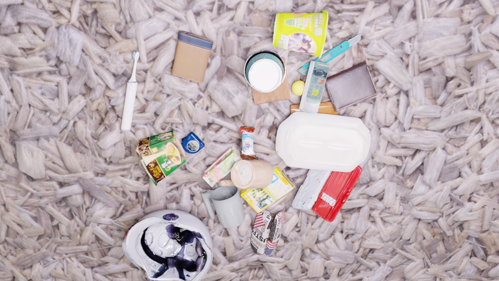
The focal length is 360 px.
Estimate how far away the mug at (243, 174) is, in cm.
100.9
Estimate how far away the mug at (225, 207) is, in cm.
107.7
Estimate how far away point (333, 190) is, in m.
1.03
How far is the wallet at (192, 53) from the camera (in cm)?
92.1
